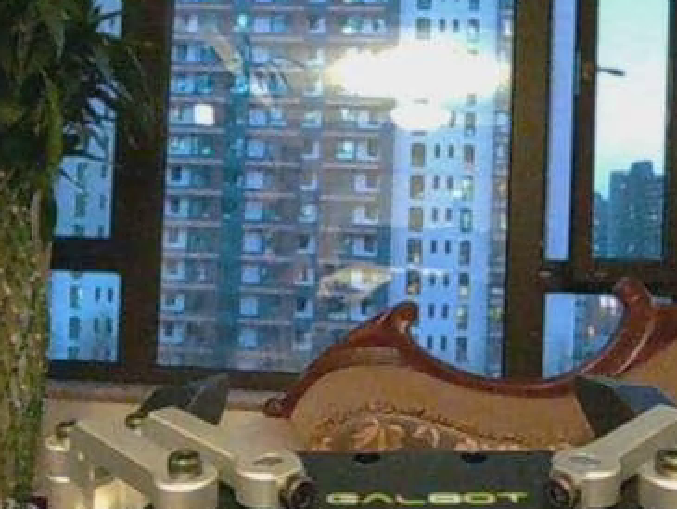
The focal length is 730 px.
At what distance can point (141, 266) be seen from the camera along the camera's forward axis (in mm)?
2578

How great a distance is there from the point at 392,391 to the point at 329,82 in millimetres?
1226

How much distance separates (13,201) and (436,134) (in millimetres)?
1393

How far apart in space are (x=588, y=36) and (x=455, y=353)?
1135 millimetres

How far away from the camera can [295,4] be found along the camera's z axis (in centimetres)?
251.9

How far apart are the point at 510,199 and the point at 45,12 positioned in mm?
1585

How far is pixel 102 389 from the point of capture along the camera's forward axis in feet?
8.440

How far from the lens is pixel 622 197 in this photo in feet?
7.963

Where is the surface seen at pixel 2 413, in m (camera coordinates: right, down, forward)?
(-0.786, 0.370, 1.759)

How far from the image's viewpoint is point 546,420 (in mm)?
1662

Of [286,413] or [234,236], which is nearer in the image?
[286,413]

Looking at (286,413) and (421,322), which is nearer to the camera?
(286,413)

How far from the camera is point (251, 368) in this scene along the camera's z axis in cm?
257.7

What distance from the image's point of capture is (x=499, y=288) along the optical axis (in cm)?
252.7

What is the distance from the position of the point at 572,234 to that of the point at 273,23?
1243 millimetres

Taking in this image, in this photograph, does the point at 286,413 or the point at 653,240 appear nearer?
the point at 286,413

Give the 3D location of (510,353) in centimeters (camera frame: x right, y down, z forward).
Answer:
(59.4, 33.9, 250.9)

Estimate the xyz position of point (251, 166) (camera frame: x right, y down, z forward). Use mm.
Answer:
(-301, -309, 2550)

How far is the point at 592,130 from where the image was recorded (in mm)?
2264

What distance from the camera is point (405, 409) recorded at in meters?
1.587

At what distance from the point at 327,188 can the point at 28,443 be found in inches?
49.18
